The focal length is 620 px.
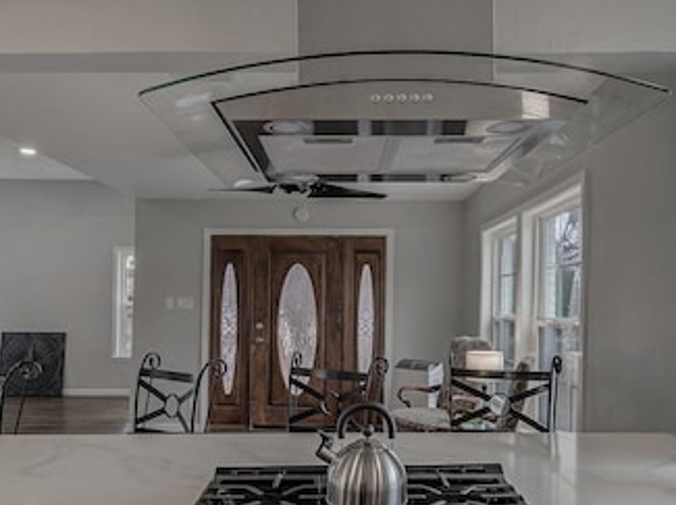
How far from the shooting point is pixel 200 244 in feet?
21.4

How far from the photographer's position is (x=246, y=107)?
3.57 ft

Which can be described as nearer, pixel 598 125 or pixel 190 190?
pixel 598 125

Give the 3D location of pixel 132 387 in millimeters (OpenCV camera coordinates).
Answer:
(-2505, 1680, 7626)

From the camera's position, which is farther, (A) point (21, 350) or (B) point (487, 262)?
(A) point (21, 350)

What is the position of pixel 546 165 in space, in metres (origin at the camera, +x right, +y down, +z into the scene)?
(0.50, -0.21, 1.48)

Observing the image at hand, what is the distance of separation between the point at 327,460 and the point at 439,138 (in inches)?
33.8

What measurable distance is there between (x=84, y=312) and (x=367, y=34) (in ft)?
25.0

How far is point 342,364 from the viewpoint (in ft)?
21.5

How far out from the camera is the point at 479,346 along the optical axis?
4347 millimetres

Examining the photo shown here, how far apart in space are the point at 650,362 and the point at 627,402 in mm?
250

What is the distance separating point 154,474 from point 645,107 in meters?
1.38

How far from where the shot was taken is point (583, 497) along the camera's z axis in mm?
1355

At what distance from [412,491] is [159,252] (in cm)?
554

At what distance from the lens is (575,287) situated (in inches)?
124

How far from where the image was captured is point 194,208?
6.55 metres

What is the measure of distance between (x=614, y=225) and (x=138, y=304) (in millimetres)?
5078

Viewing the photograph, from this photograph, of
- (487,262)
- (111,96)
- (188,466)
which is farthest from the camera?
(487,262)

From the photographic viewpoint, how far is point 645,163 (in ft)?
7.43

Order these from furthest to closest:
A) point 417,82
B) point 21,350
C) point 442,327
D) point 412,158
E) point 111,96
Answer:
point 21,350, point 442,327, point 111,96, point 412,158, point 417,82

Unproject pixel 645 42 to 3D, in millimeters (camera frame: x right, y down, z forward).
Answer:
(860, -579, 1731)

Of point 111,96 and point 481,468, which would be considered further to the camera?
point 111,96

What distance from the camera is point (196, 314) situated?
6.46m
